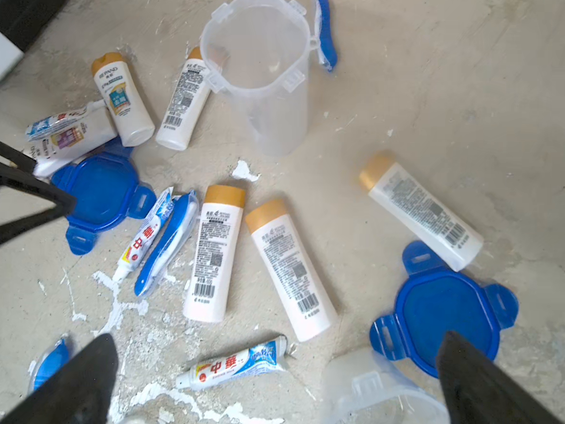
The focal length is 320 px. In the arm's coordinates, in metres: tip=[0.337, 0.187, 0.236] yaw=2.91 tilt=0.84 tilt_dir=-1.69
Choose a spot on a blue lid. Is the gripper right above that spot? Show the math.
Blue lid: pixel (441, 303)
Going straight down, the gripper lands at: (302, 319)
Gap right in the image ≈ 0.124 m
Gap up in the image ≈ 0.015 m
Image right, in the arm's axes = (cos(yaw), sin(yaw)) = (cos(2.91), sin(2.91)) = (-0.973, 0.230)
Image up, in the arm's axes = (-sin(yaw), cos(yaw)) = (-0.230, -0.973)
Move = gap right · image right + gap up · image up = 0.124 · (-0.973, 0.230) + 0.015 · (-0.230, -0.973) = (-0.124, 0.014) m
Target = tip + move = (0.337, 0.187) + (-0.124, 0.014) = (0.213, 0.201) m
Length of the move = √((-0.124)² + 0.014²) = 0.125 m
Lined up (within 0.02 m)? 0.125 ≥ 0.02, so no
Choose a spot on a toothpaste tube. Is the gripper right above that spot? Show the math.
Toothpaste tube: pixel (259, 358)
Going straight down, the gripper lands at: (302, 319)
Gap right in the image ≈ -0.038 m
Gap up in the image ≈ -0.030 m
Image right, in the arm's axes = (cos(yaw), sin(yaw)) = (cos(2.91), sin(2.91)) = (-0.973, 0.230)
Image up, in the arm's axes = (-sin(yaw), cos(yaw)) = (-0.230, -0.973)
Move = gap right · image right + gap up · image up = -0.038 · (-0.973, 0.230) + (-0.030) · (-0.230, -0.973) = (0.044, 0.020) m
Target = tip + move = (0.337, 0.187) + (0.044, 0.020) = (0.381, 0.207) m
Length of the move = √(0.044² + 0.020²) = 0.048 m
Lined up (within 0.02 m)? 0.048 ≥ 0.02, so no
